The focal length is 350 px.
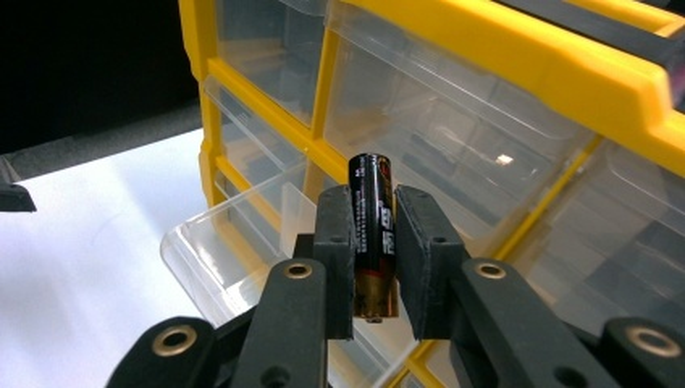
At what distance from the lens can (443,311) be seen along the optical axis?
77 mm

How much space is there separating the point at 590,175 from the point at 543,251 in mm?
39

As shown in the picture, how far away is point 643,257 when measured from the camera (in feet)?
0.371

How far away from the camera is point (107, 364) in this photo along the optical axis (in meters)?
0.298

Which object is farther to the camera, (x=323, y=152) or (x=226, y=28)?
(x=226, y=28)

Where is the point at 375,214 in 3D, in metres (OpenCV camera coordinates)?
(0.010, 0.005, 0.100)

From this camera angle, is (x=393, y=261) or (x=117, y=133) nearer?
(x=393, y=261)

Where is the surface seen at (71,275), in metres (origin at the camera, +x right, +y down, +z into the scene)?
(-0.270, 0.081, 0.348)

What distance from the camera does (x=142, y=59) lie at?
120.2 centimetres

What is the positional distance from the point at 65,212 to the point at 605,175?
0.493 metres

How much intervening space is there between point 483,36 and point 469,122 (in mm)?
35

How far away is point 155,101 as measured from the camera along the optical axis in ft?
4.372

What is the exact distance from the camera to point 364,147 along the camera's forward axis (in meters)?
0.190

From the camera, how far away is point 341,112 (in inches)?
7.56

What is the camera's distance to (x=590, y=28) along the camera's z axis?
0.110 metres

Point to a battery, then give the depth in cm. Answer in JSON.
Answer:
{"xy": [374, 235], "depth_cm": 9.7}

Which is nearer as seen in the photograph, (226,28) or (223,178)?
(226,28)

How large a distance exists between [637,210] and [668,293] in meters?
0.031
